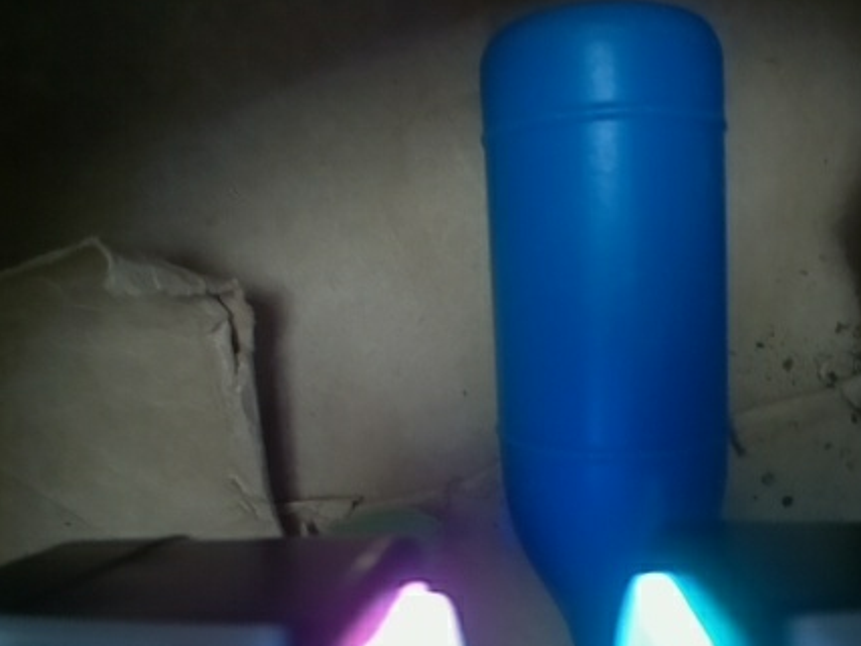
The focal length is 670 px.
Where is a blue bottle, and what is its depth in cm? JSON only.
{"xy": [599, 93], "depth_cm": 8.2}
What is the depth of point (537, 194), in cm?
8.7
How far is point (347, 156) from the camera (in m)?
0.110
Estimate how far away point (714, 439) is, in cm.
9.0
